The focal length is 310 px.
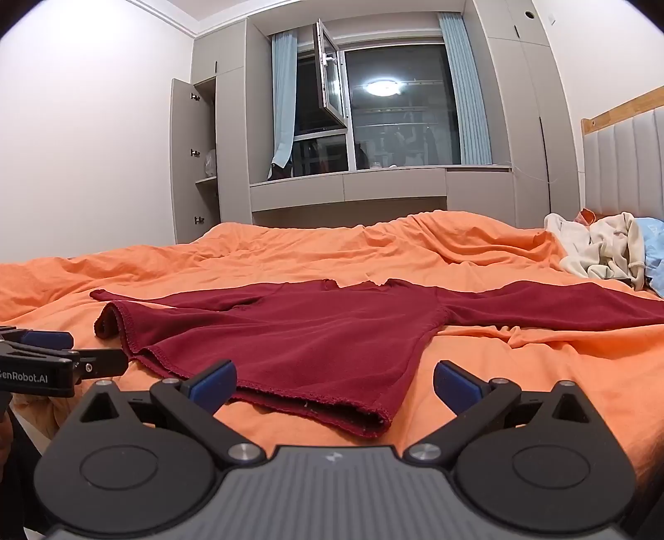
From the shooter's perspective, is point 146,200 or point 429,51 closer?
point 146,200

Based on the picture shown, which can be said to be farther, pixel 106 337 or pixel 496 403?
pixel 106 337

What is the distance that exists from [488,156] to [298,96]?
1.684 m

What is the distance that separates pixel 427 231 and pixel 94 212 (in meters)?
1.772

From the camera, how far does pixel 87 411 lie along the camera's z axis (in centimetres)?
6.0

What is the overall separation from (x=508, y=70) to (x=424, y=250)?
67.31 inches

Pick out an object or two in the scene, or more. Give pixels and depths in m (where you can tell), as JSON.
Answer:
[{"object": "padded headboard", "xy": [622, 166]}, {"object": "dark red shirt", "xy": [306, 333]}, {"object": "orange bedsheet", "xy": [518, 374], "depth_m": 0.221}]

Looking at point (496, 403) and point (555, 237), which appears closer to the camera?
point (496, 403)

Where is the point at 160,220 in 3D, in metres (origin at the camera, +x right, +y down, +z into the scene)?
(-1.232, -0.480, 1.872)

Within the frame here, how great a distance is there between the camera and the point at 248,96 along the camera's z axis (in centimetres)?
194.7

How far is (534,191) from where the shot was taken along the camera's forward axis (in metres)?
1.633

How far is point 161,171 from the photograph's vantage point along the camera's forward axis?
5.997 ft

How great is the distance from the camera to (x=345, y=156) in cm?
255.4

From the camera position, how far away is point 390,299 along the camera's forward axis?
50.9 cm

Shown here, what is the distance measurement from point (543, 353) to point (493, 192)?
71.01 inches

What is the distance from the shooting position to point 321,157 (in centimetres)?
262.5

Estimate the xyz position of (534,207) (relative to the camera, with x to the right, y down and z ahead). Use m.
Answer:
(1.292, -0.533, 1.657)

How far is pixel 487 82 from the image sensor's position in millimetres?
1707
